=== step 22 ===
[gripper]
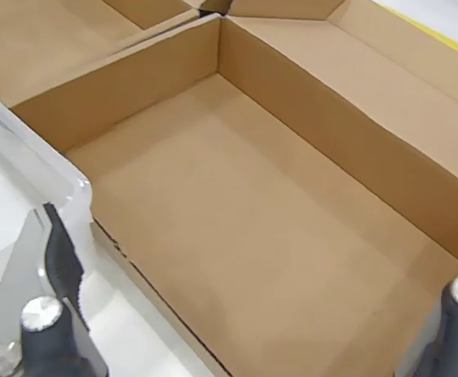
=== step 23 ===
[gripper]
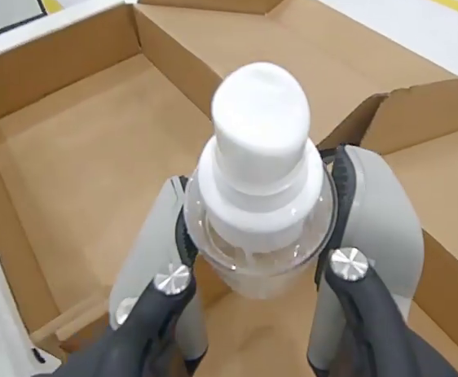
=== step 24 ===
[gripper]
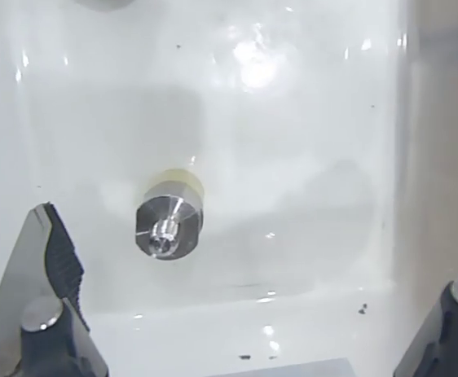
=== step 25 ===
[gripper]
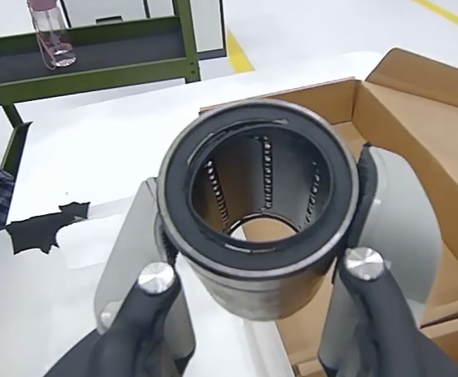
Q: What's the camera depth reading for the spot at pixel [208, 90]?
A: Close to 63.9 centimetres.
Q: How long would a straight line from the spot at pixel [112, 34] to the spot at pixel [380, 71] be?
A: Straight line: 102.7 centimetres.
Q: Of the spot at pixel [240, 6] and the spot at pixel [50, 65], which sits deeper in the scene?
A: That would be the spot at pixel [240, 6].
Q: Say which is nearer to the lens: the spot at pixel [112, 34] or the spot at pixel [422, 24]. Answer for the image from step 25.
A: The spot at pixel [112, 34], I think.
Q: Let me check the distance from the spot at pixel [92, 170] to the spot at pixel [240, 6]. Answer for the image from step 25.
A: Just about 239.0 centimetres.
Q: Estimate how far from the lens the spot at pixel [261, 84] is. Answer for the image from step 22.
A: About 39.3 centimetres from the camera.
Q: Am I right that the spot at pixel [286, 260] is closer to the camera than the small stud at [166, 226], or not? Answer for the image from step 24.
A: No.
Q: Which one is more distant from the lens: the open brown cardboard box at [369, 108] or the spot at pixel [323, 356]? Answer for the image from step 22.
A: The open brown cardboard box at [369, 108] is further away.
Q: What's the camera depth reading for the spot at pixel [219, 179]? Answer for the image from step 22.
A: Close to 35.1 centimetres.
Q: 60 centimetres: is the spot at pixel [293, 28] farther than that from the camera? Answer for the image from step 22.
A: No.
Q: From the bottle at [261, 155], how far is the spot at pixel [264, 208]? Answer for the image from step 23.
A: They're about 1.8 centimetres apart.
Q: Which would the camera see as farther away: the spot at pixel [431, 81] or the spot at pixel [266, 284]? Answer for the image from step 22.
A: The spot at pixel [431, 81] is more distant.
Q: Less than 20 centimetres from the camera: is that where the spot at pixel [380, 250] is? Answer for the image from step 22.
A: No.
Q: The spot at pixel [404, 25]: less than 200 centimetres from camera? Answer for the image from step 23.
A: Yes.
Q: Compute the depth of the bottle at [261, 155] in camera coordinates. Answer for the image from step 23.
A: It's about 7.3 centimetres away.
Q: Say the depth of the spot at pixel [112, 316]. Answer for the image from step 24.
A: 19.9 centimetres, roughly.
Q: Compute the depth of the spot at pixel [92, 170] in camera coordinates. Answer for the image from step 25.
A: Close to 53.4 centimetres.
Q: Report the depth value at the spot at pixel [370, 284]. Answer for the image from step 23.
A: The spot at pixel [370, 284] sits about 8.3 centimetres away.
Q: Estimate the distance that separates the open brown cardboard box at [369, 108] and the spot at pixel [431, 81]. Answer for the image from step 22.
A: ~19.9 centimetres
